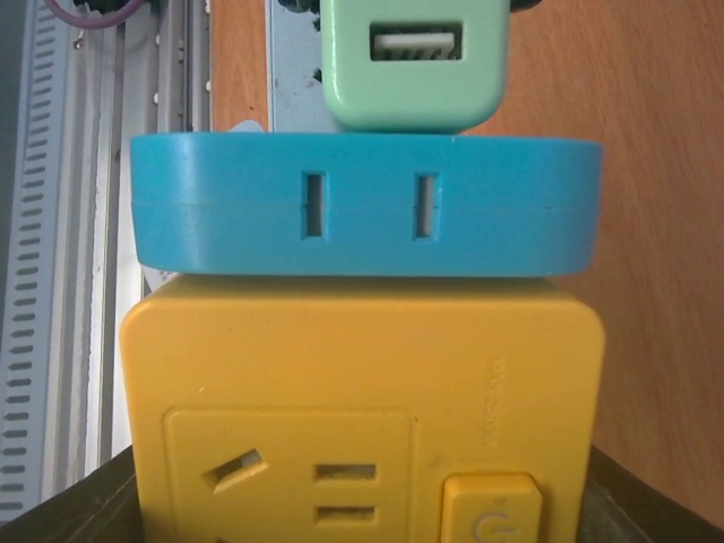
Operator: From where the camera sits, does the point at <316, 502> lie nearer than the point at <113, 439>?
Robot: Yes.
Operator: What depth does the camera see the point at <629, 358> at?
Robot: I'd estimate 0.227 m.
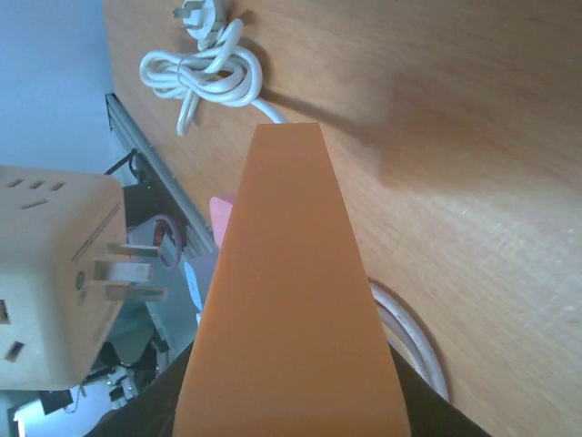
Operator: From where the camera sits, does the point at <426, 401> lie nearer than the point at <122, 47>?
Robot: Yes.
Operator: What depth does the camera see the point at <336, 66> at?
Robot: I'd estimate 0.198 m.
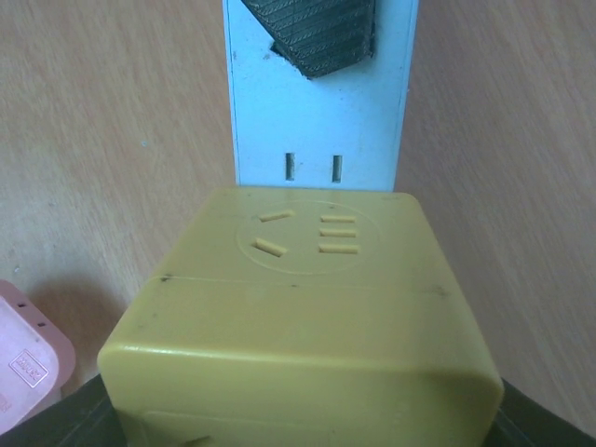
Operator: From where the camera sits, does the point at <451, 142> lie nearer than the point at <437, 348>?
Robot: No.
Operator: What depth does the camera see the point at <372, 291> at?
Robot: I'd estimate 0.062 m.
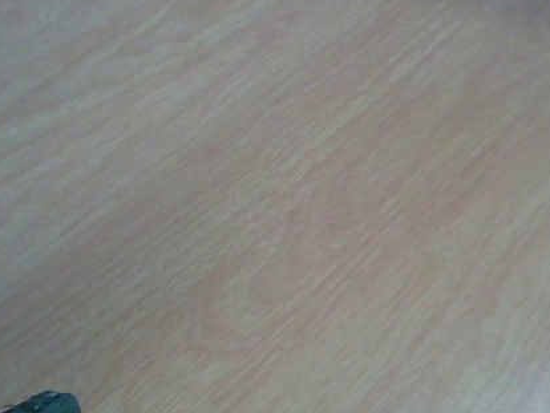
Operator: From where the camera sits, does the point at <201, 120> lie nearer than the point at <133, 287>?
Robot: No.
Operator: What depth does the camera see the point at <500, 371> at?
Robot: I'd estimate 0.283 m.
